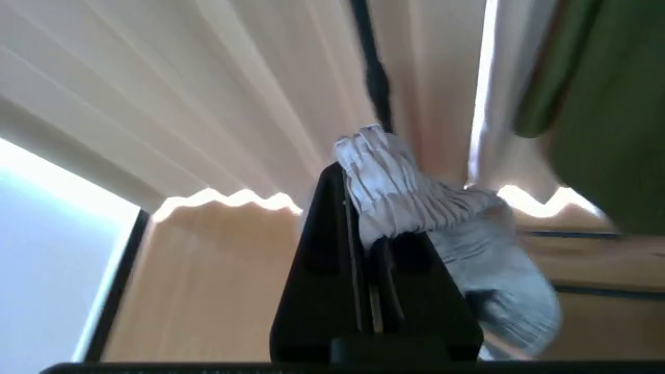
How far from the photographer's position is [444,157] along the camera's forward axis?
84.8cm

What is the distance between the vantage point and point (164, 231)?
1.512 meters

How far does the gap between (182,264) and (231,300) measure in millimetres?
295

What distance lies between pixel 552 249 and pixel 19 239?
1.664m

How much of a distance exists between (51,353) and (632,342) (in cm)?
175.3

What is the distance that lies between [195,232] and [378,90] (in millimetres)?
1246

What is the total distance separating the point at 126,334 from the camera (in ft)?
4.324

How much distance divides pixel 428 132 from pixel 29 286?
1323 millimetres

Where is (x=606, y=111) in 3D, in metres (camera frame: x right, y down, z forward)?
(0.433, -0.116, 0.531)

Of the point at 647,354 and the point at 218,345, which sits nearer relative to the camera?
the point at 647,354

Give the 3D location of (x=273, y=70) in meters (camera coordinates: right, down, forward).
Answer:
(-0.107, -0.218, 0.639)

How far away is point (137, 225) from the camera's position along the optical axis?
4.906ft

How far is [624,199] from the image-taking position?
0.600 m

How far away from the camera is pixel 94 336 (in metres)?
1.232

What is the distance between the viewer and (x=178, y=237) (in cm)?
147.6

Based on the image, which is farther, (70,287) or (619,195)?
(70,287)

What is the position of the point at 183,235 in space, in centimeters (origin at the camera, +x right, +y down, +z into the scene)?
(-64.2, 21.7, 147.5)

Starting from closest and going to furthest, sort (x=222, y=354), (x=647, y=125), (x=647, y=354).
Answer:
1. (x=647, y=125)
2. (x=647, y=354)
3. (x=222, y=354)

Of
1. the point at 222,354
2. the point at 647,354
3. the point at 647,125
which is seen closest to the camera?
the point at 647,125

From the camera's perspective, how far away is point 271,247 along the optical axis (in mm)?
1330

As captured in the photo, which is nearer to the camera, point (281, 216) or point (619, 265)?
point (619, 265)

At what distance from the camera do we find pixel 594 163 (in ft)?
2.019

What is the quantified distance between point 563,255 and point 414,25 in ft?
2.853
